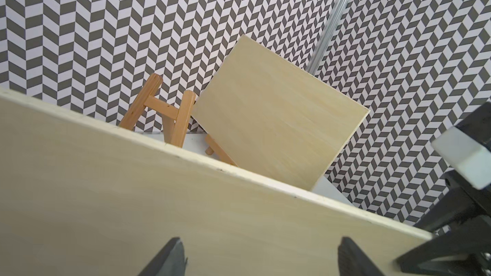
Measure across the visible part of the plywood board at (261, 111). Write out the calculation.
Physical size ≈ 34.6 cm
Edge pixels: (211, 81), (335, 157)
Size in pixels = √((335 − 211)² + (157 − 81)²) = 145 px
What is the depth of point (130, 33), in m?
0.53
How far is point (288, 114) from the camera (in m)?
0.50
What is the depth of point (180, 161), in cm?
13.2
